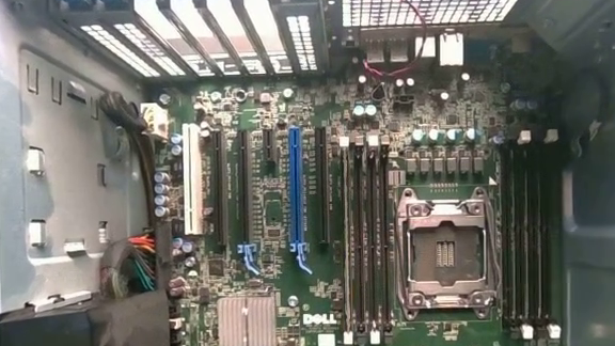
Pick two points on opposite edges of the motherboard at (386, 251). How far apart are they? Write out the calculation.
Actual size ≈ 30.7 cm
Edge pixels: (173, 254), (559, 249)
Size in the image = sqrt((559 - 173)^2 + (254 - 249)^2) = 386 px
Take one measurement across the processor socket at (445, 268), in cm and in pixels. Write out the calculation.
Actual size ≈ 8.5 cm
Edge pixels: (442, 200), (447, 308)
Size in the image = sqrt((447 - 442)^2 + (308 - 200)^2) = 108 px
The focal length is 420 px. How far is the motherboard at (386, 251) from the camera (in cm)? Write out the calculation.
Distance from the camera = focal length * actual size / size in the image = 420 * 30.7 / 386 = 33.4 cm
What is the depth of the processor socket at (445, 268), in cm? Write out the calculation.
Distance from the camera = focal length * actual size / size in the image = 420 * 8.5 / 108 = 33.1 cm
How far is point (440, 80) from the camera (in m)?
0.335
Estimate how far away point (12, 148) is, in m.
0.210
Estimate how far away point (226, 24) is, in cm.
25.3
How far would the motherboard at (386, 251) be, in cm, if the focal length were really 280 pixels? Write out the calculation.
Distance from the camera = focal length * actual size / size in the image = 280 * 30.7 / 386 = 22.3 cm
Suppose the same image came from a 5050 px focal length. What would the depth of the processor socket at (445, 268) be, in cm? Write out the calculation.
Distance from the camera = focal length * actual size / size in the image = 5050 * 8.5 / 108 = 397.5 cm
